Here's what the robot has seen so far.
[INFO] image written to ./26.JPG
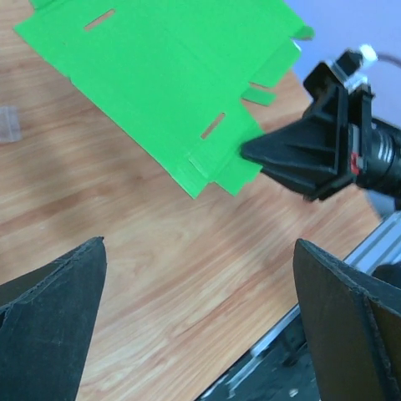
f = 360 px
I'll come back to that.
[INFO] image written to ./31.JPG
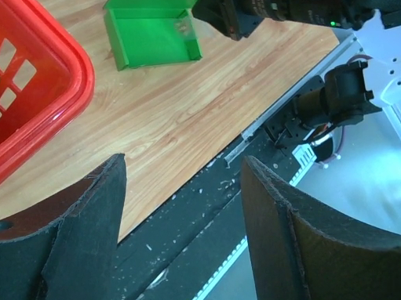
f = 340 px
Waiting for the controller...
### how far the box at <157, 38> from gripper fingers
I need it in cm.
About 38 cm.

